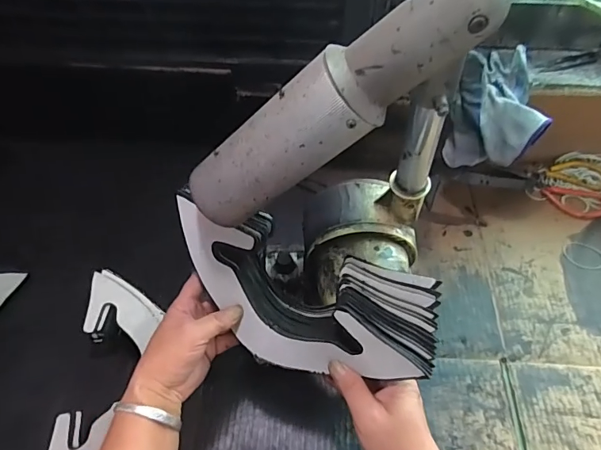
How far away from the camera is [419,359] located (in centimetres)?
35.6

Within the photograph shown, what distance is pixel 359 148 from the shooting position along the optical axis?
2.365 feet

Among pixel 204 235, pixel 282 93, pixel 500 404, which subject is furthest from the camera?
pixel 500 404

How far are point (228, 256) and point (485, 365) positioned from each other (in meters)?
0.378

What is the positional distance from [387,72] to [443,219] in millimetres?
479

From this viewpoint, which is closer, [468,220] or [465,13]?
[465,13]

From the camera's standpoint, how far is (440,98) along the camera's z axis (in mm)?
332

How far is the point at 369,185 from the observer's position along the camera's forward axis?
48.8 cm

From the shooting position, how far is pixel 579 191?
73.7 cm

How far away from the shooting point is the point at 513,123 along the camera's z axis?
0.577 metres

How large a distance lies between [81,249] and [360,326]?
503mm

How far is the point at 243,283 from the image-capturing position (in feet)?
1.449

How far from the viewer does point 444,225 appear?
710 mm

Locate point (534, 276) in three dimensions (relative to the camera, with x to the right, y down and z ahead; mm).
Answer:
(346, 77, 652)

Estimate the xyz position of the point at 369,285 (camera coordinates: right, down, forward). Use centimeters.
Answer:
(6.1, 5.3, 38.6)

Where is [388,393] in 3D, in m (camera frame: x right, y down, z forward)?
(0.076, 0.144, 0.377)

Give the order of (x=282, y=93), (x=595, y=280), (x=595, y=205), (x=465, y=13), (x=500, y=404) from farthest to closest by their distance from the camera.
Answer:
(x=595, y=205), (x=595, y=280), (x=500, y=404), (x=282, y=93), (x=465, y=13)

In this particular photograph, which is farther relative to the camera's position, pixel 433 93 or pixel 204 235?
pixel 204 235

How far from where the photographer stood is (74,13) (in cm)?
61.1

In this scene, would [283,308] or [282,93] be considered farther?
[283,308]

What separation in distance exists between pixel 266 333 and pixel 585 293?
47.4 centimetres

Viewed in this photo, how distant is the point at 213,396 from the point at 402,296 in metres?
0.315

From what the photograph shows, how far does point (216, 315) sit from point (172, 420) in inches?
3.92
